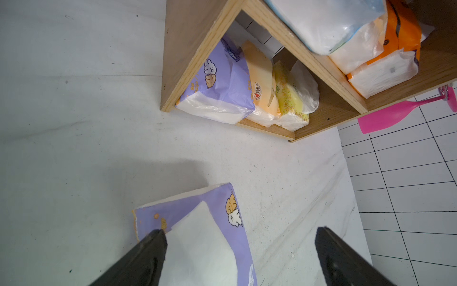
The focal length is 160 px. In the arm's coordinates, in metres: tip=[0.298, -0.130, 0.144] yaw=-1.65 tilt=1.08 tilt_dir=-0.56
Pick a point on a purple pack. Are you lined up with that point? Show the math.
Purple pack: pixel (199, 218)
Spot straight below the gripper: (191, 230)
Offset right in the picture ≈ 0.005 m
Offset up in the picture ≈ 0.008 m
Picture right, in the arm's axes = (cos(yaw), sin(yaw)) = (cos(-1.65), sin(-1.65)) = (-0.079, -0.997)
Picture up, in the arm's axes = (-sin(yaw), cos(yaw)) = (0.997, -0.079)
Move = offset right × picture right + offset up × picture up = 0.005 × (-0.079, -0.997) + 0.008 × (0.997, -0.079) = (0.008, -0.006) m
Goal = tip + move = (0.298, -0.130) + (0.008, -0.006) = (0.306, -0.136) m
Distance to move = √(0.008² + (-0.006)²) = 0.010 m
Lined up (within 0.02 m)? 0.010 < 0.02, so yes
